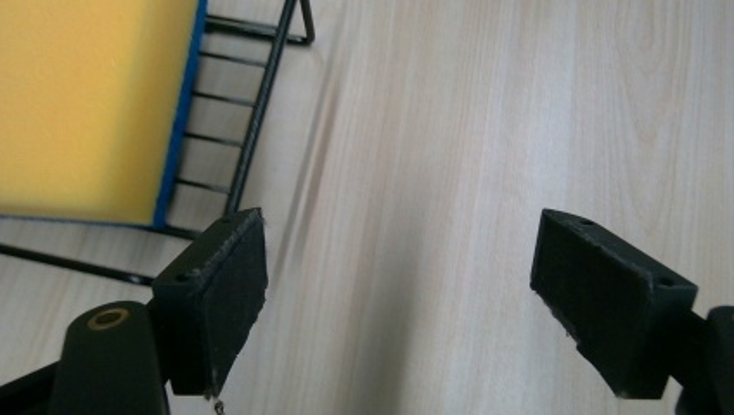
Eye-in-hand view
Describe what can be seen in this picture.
A yellow, sponge-like block with a blue edge rests on a black wire rack on a pale wood-grain surface, with two dark gripper fingers in the foreground.

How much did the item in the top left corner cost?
Can't tell from the photo.

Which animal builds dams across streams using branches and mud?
The beaver builds dams across streams.

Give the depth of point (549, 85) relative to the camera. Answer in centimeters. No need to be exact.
18

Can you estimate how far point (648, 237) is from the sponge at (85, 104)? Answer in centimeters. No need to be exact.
22

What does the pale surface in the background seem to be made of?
It seems to be made of wood or a wood-look laminate.

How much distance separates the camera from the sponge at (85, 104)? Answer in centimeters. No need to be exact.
11

